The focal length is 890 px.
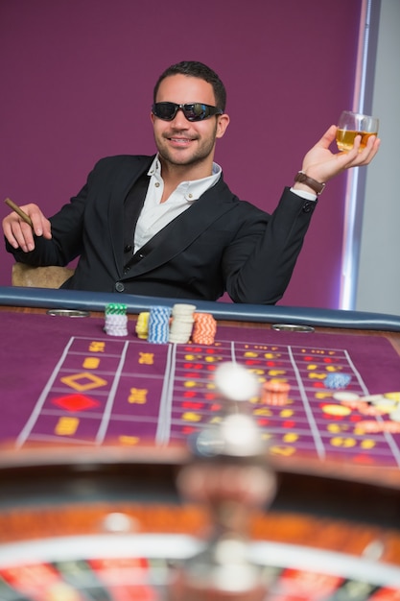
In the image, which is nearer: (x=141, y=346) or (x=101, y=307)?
(x=141, y=346)

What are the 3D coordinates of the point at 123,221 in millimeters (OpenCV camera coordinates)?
(-240, -248, 2787)

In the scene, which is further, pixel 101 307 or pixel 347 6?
pixel 347 6

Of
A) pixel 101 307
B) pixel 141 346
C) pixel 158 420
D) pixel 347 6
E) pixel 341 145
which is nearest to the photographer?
pixel 158 420

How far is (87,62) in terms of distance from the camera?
466 cm

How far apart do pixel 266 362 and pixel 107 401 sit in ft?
1.44

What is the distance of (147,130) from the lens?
4652 millimetres

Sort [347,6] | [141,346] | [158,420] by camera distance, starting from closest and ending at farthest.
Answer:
[158,420] < [141,346] < [347,6]

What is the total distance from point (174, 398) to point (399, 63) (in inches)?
132

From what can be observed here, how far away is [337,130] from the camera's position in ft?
7.97

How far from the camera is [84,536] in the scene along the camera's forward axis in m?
0.75

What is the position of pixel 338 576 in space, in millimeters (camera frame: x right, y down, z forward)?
(110, 219, 708)

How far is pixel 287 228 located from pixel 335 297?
7.95ft

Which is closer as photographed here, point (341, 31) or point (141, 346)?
point (141, 346)

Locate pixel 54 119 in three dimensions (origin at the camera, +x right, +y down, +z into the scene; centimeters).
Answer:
(-77, -95, 469)

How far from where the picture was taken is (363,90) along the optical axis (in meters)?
4.60

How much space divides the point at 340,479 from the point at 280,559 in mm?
107

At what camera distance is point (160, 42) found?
464cm

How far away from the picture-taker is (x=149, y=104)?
4641 millimetres

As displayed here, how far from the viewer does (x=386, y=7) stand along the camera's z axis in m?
4.29

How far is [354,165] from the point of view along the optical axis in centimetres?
246

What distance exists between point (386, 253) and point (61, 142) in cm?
178

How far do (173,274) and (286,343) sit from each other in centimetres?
93
